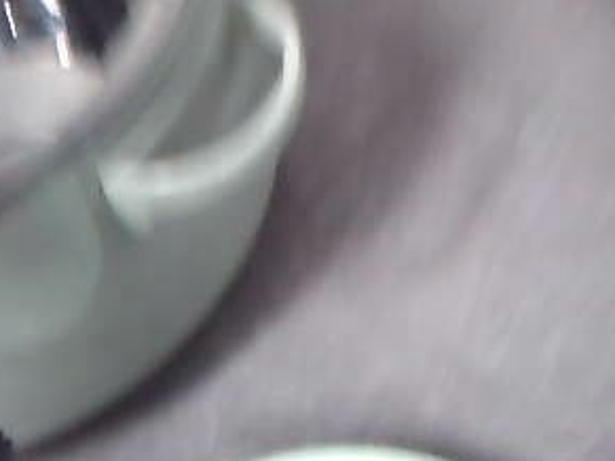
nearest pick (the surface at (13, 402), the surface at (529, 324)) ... the surface at (13, 402)
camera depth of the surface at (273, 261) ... 14.7 inches
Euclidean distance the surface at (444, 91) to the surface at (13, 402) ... 8.4 inches
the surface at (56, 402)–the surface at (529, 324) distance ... 6.5 inches
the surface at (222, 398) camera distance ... 13.7 inches
